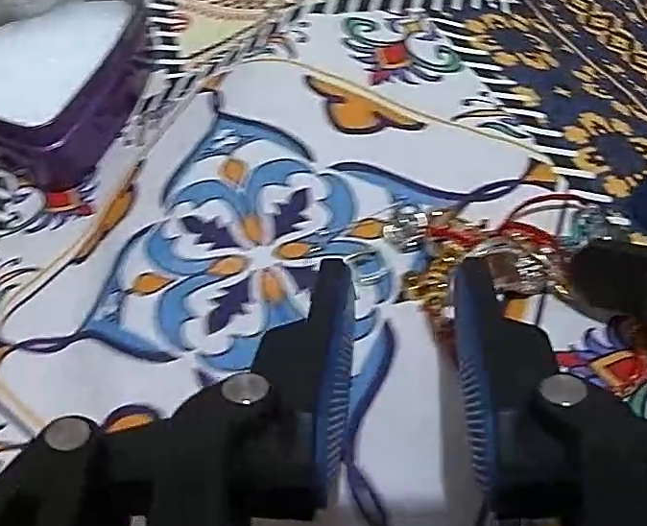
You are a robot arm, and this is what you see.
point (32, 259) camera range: 184 mm
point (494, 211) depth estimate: 168 mm
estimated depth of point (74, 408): 139 mm
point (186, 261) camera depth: 159 mm
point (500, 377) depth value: 88 mm
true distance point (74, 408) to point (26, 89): 133 mm
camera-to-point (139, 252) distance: 164 mm
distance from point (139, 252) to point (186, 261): 16 mm
